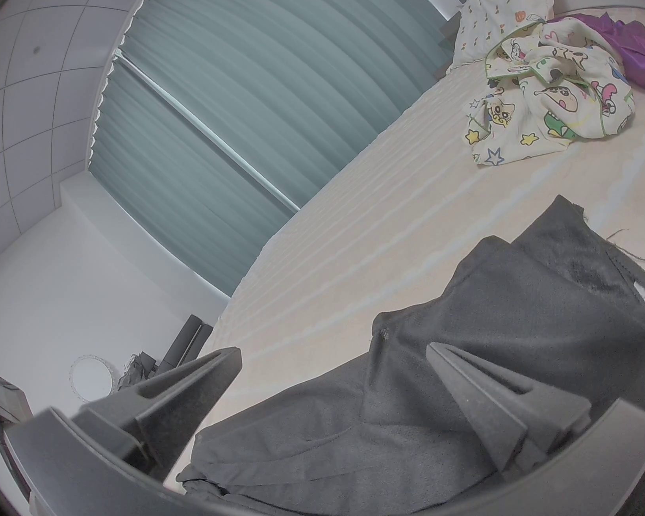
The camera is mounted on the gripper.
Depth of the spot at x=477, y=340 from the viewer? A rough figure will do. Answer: 10 cm
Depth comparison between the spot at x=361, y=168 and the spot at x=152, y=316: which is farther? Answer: The spot at x=152, y=316
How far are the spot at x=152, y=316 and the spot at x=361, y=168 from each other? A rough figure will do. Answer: 245 cm
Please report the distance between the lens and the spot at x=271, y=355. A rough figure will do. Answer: 33 cm
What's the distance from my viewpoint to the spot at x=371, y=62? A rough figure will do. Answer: 97 cm
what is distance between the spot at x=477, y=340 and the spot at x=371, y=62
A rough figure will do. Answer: 159 cm
